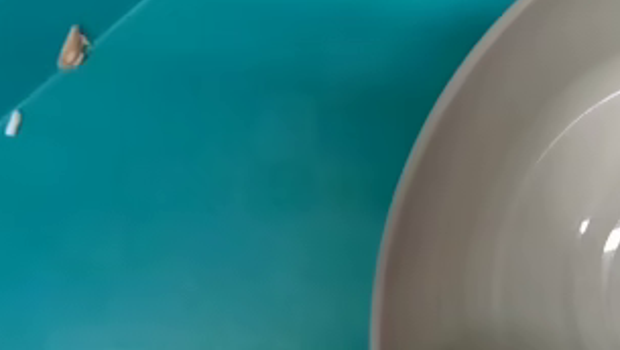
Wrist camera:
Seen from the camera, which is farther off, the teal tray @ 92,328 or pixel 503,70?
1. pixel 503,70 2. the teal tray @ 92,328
2

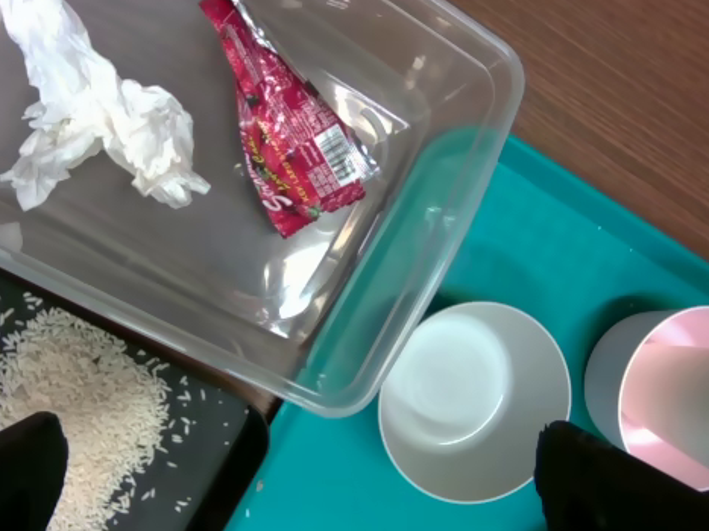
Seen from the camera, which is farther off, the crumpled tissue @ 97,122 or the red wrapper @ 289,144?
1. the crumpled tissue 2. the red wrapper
2

